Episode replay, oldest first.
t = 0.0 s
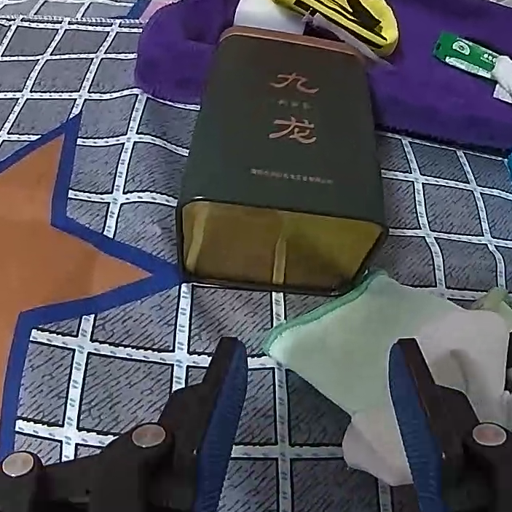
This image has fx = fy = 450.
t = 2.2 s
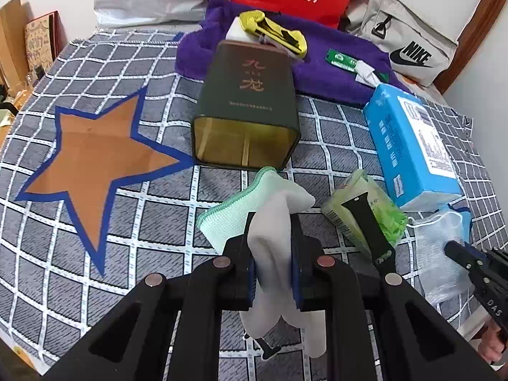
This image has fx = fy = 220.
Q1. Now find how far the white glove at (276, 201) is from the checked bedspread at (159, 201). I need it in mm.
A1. 110mm

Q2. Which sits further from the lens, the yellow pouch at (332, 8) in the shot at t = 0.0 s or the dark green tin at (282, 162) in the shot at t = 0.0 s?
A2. The yellow pouch

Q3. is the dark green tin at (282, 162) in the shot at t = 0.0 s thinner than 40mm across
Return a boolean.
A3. False

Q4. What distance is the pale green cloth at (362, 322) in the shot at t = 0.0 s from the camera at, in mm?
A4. 188mm

